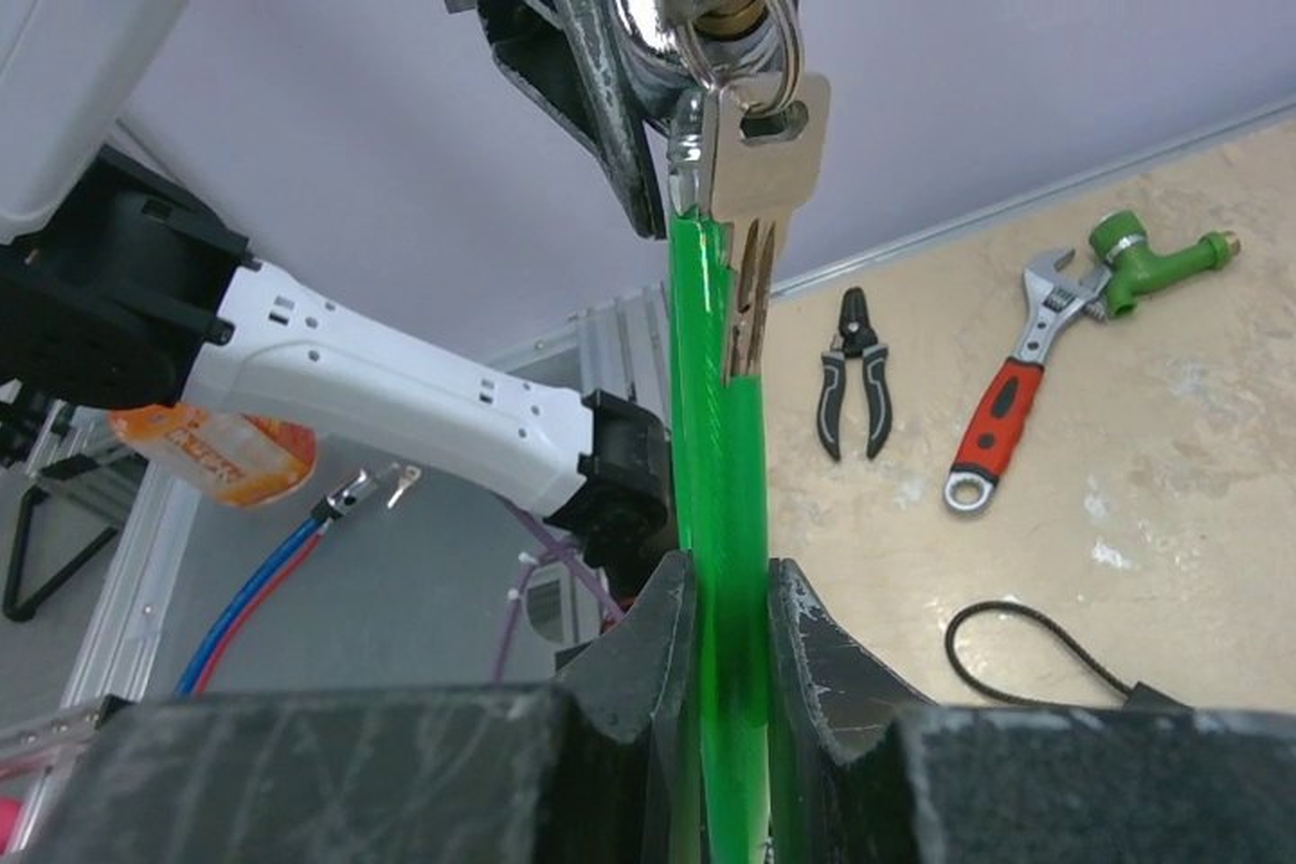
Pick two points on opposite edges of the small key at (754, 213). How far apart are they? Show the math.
Real size ≈ 4.8 cm
Edge pixels: (737, 374), (770, 74)
Size in pixels = √((770 − 737)² + (374 − 74)²) = 302 px
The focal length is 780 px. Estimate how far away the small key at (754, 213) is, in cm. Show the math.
Distance from the camera = focal length × real size / size in pixels = 780 × 4.8 / 302 = 12.4 cm
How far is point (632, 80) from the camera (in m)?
0.12
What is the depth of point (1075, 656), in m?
0.46
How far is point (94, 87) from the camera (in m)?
0.26
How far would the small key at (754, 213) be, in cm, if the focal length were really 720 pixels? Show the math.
Distance from the camera = focal length × real size / size in pixels = 720 × 4.8 / 302 = 11.4 cm
